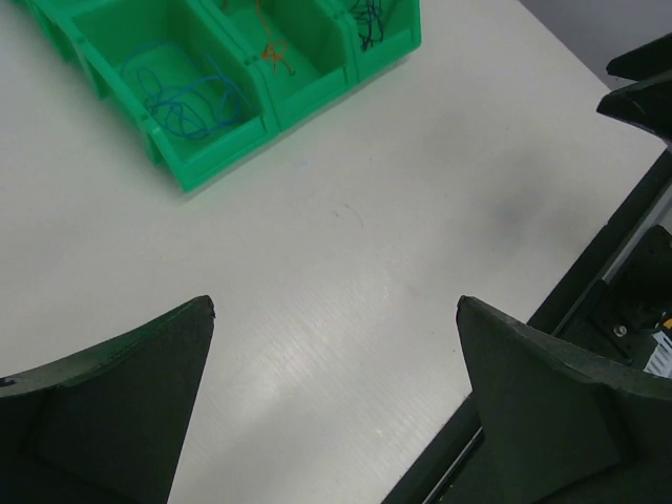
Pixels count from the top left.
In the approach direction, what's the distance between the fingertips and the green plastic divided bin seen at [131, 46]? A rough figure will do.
14 in in the pointing direction.
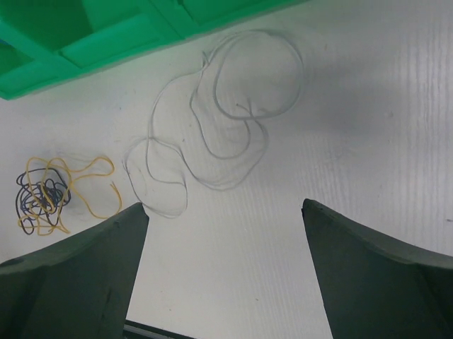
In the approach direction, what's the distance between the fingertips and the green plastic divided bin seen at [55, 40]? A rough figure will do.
6 in in the pointing direction.
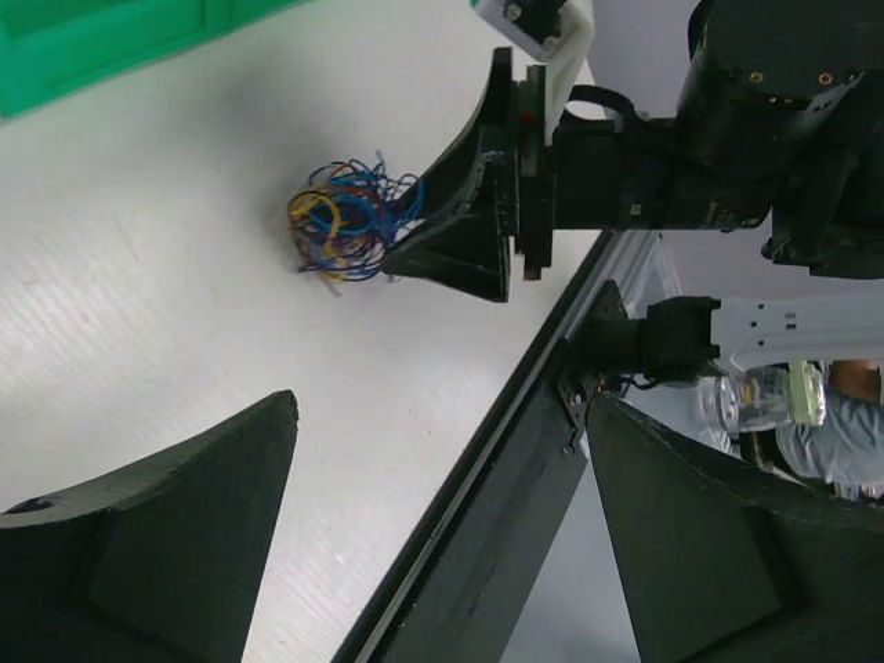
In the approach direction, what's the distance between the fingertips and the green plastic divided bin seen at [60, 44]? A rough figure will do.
6 in in the pointing direction.
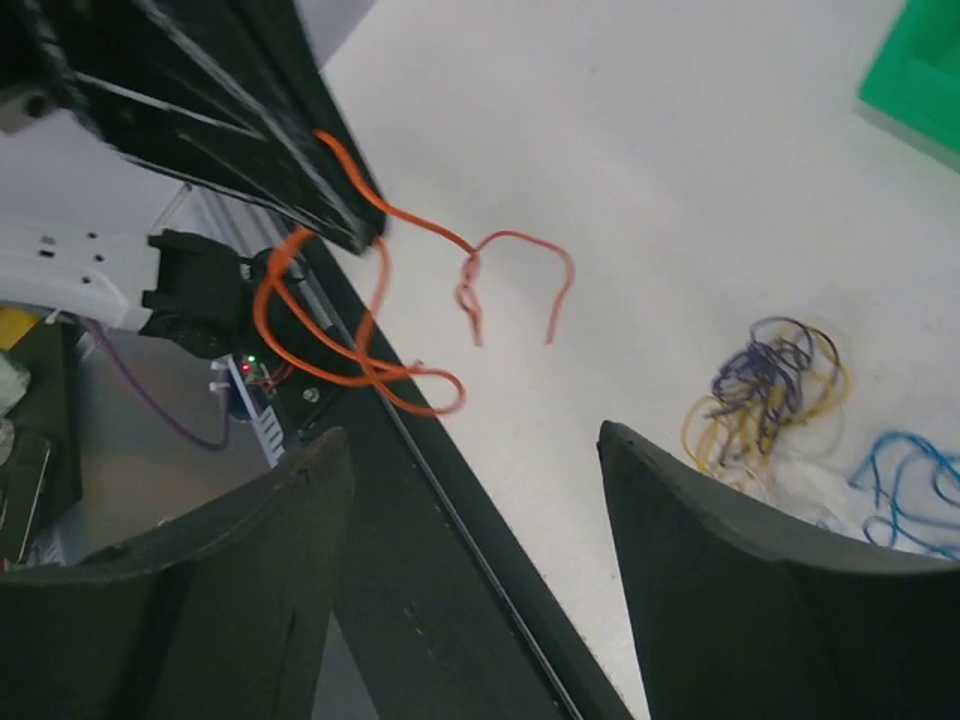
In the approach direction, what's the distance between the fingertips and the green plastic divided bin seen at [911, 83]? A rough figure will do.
9 in in the pointing direction.
